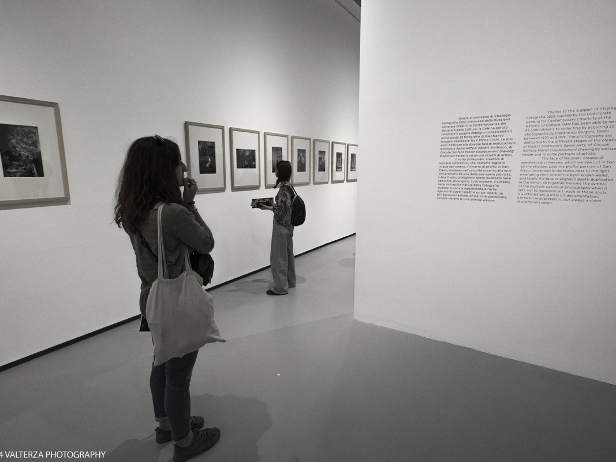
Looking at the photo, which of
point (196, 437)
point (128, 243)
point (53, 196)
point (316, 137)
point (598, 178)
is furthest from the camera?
point (316, 137)

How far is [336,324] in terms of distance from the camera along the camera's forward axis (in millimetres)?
3878

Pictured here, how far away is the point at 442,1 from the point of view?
3.00 metres

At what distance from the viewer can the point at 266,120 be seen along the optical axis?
18.3ft

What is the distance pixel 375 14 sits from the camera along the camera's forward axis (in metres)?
3.31

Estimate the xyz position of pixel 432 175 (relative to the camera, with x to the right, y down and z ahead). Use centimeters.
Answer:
(120, -53, 329)

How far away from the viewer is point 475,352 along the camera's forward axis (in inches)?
130

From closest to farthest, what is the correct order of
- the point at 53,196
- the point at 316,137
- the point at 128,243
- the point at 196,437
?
the point at 196,437 < the point at 53,196 < the point at 128,243 < the point at 316,137

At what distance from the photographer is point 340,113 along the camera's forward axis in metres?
7.88

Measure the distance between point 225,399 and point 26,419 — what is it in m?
1.36

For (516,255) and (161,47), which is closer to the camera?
(516,255)

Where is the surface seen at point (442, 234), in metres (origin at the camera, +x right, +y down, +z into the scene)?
(1.31, 0.03, 3.33)

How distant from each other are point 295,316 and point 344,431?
1.88 metres

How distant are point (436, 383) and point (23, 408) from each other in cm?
316

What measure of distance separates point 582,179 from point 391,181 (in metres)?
1.54

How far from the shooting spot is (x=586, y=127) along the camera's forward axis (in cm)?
263

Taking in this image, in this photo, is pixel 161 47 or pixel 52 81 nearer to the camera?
pixel 52 81

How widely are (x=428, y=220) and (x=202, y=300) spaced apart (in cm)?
239

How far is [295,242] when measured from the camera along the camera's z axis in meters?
6.76

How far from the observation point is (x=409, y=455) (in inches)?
82.1

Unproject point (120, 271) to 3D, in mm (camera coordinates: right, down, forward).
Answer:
(-2077, 451, 3785)

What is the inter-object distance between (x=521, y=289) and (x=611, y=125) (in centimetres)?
145
